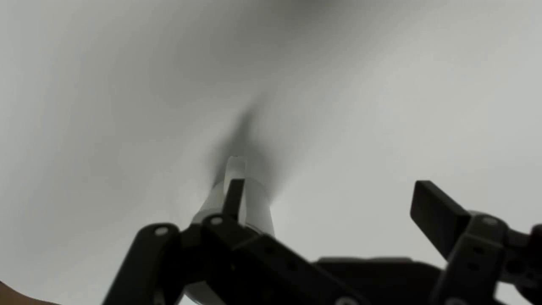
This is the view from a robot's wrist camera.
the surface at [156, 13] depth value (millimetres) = 308
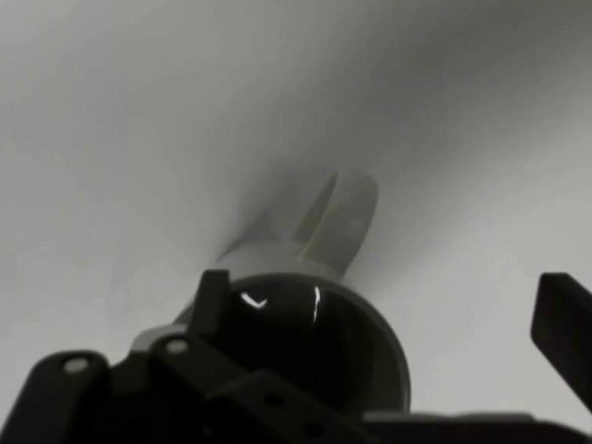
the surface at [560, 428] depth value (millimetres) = 97
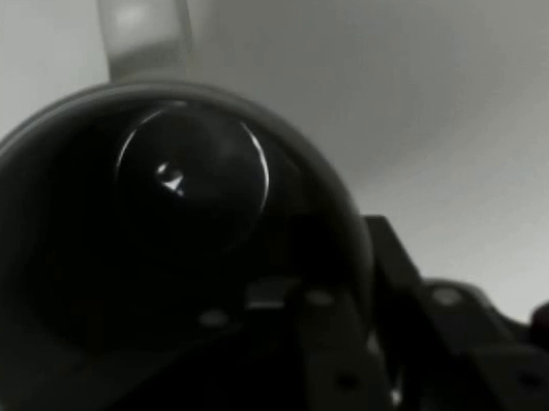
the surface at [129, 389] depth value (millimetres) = 102
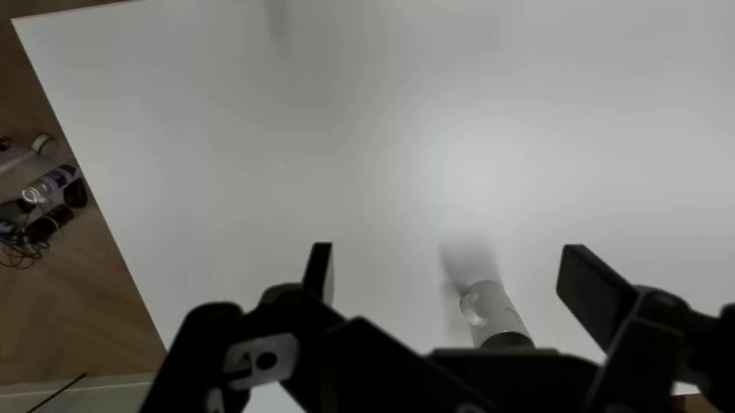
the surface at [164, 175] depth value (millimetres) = 622
